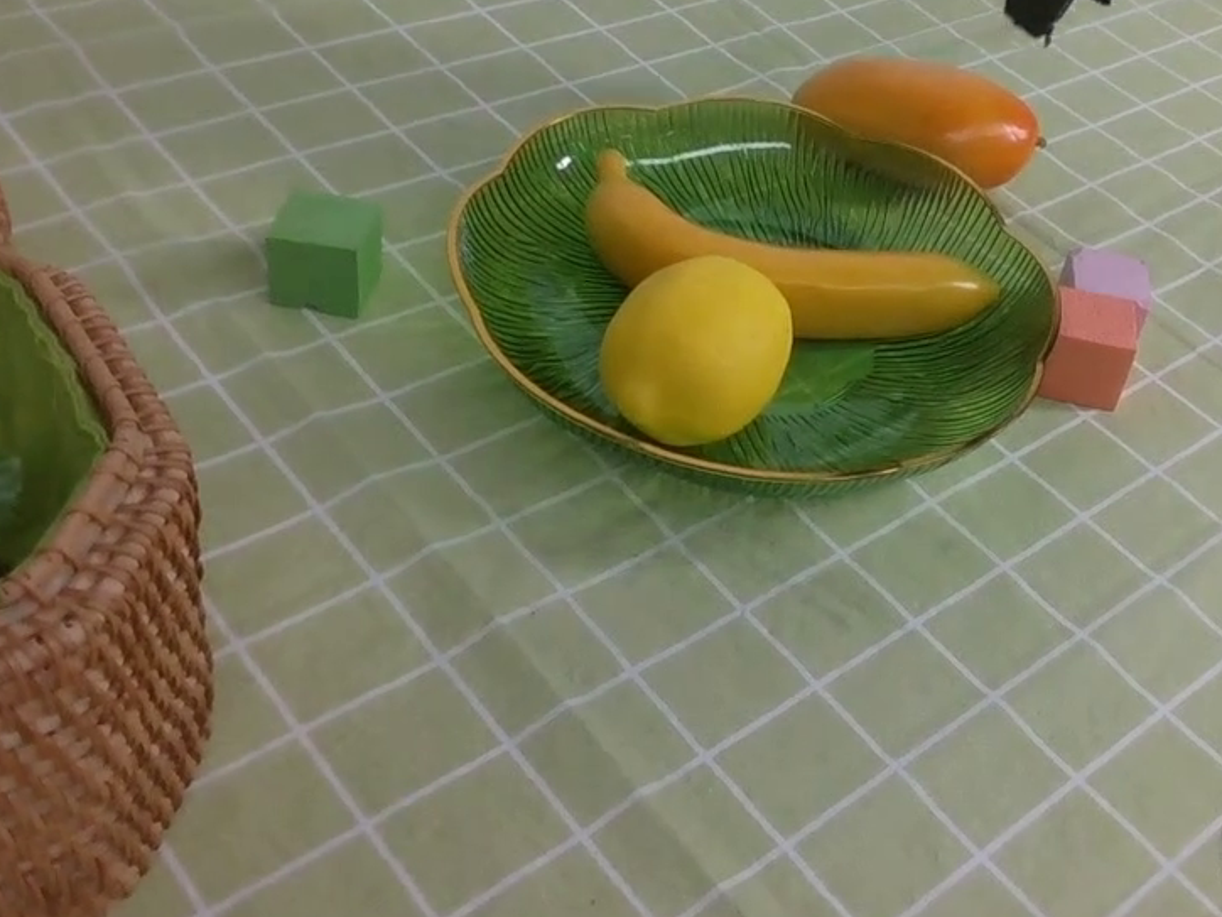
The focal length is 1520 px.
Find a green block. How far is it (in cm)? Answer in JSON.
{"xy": [323, 237], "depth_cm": 59.7}
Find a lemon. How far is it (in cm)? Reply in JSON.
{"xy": [697, 335], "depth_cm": 55.1}
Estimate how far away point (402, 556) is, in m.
0.53
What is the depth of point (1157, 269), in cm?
78.4
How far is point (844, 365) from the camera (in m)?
0.63
